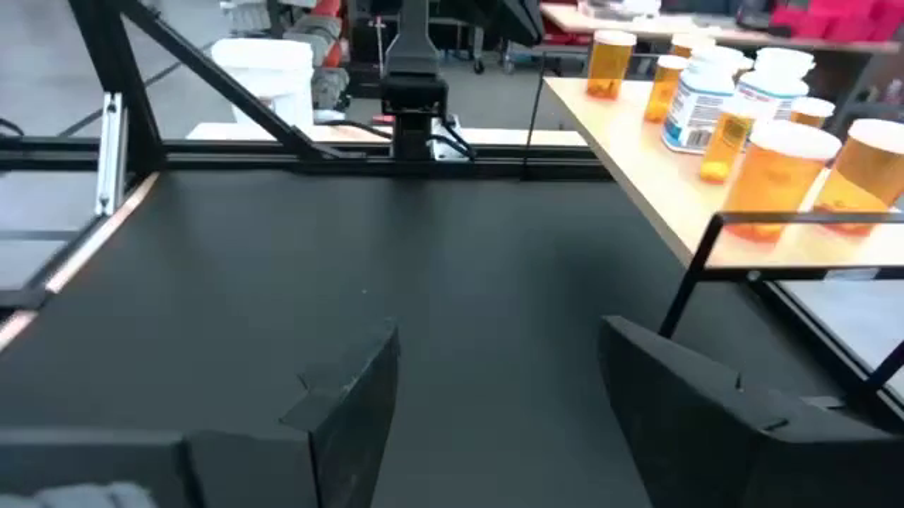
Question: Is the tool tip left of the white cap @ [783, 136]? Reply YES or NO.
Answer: YES

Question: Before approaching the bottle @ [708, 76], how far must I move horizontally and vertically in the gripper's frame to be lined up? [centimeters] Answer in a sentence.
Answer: The sideways and vertical offset from the gripper's axis to the bottle @ [708, 76] is 20.0 cm to the right and 6.3 cm up.

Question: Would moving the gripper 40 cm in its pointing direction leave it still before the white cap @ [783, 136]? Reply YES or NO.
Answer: NO

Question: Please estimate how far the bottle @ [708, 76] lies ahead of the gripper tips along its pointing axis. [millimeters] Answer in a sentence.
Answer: Along where the gripper points, the separation between its tips and the bottle @ [708, 76] is 310 mm.

